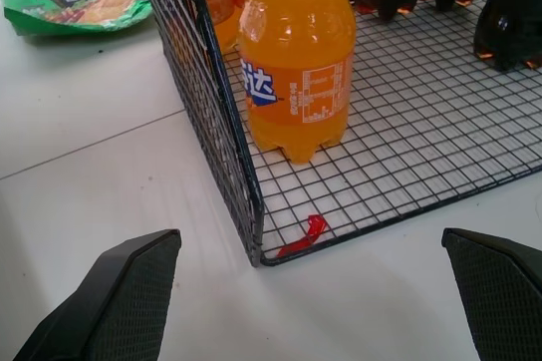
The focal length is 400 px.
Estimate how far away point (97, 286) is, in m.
0.07
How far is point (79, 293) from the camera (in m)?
0.07
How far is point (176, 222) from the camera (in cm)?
22.1
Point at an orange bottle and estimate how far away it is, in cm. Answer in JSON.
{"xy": [295, 62], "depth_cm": 19.3}
